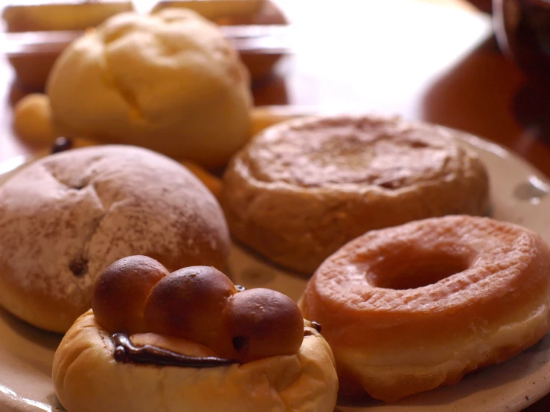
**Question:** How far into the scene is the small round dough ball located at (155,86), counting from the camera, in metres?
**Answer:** approximately 0.437 metres

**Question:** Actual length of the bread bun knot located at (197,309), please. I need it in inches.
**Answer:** approximately 2.5 inches

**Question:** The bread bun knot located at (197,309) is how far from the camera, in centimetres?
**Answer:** approximately 29.6 centimetres

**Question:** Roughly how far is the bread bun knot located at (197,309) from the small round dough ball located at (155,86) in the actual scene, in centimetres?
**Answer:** approximately 16.6 centimetres

